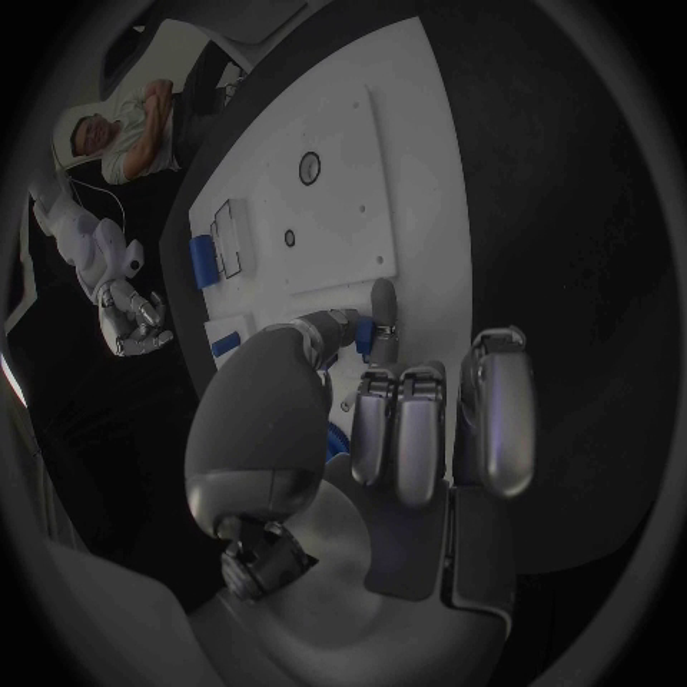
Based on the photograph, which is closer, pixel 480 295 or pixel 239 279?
pixel 480 295

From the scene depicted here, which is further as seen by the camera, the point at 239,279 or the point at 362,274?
the point at 239,279

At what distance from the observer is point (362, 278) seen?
0.446ft

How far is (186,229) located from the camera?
0.901 ft

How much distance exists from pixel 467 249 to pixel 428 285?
0.107ft

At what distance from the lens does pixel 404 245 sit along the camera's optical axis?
0.123 metres

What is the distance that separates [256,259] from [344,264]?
0.375ft

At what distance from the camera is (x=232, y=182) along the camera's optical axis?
17.9 centimetres

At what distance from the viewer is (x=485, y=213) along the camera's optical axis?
3.69 inches

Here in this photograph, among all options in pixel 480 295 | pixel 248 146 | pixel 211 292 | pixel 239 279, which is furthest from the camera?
pixel 211 292

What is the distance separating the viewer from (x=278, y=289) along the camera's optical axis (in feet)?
0.625

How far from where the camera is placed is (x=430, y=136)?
0.296 feet

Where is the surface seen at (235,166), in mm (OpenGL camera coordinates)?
(-131, 168, -170)

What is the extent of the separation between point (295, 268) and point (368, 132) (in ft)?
0.343

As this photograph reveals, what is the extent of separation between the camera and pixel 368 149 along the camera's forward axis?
0.104 metres

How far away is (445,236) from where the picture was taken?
0.355ft

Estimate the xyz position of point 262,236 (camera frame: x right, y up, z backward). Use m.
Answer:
(-0.087, 0.090, -0.180)

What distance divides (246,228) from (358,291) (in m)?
0.140

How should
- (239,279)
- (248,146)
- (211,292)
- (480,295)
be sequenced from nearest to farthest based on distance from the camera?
(480,295) < (248,146) < (239,279) < (211,292)

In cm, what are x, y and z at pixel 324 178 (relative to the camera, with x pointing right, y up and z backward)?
(-1.7, 10.0, -12.4)

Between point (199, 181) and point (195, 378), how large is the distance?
45.1cm

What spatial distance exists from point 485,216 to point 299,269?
145 mm

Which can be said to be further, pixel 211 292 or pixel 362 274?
pixel 211 292
